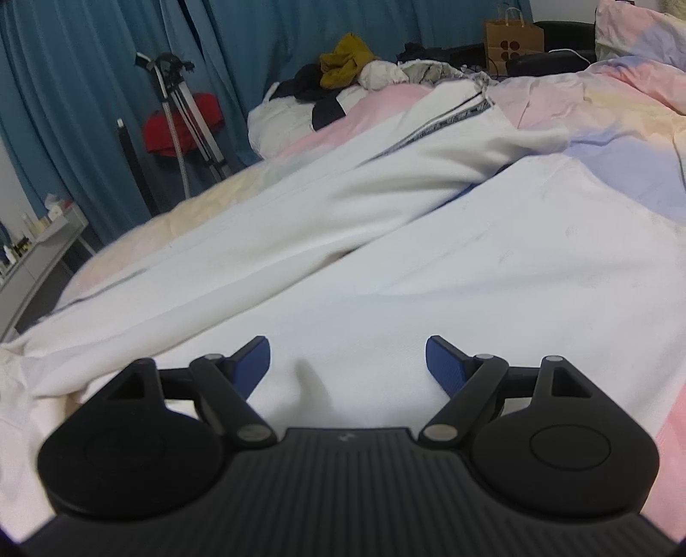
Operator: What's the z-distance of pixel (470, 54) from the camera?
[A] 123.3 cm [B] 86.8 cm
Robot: [A] 123.3 cm
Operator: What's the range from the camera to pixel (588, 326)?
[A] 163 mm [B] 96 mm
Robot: [A] 163 mm
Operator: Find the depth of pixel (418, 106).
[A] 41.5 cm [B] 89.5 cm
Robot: [A] 41.5 cm
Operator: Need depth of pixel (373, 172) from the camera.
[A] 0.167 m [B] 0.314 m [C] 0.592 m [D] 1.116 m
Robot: [B] 0.314 m
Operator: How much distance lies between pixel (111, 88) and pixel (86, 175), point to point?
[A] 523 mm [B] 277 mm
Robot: [A] 523 mm
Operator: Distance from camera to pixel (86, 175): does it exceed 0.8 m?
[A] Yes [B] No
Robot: [A] Yes
